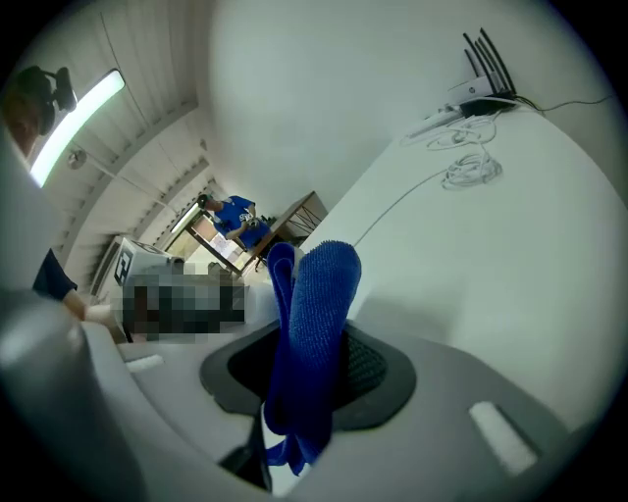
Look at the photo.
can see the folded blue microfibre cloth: yes
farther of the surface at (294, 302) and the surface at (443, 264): surface at (443, 264)
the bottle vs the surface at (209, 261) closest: no bottle in view
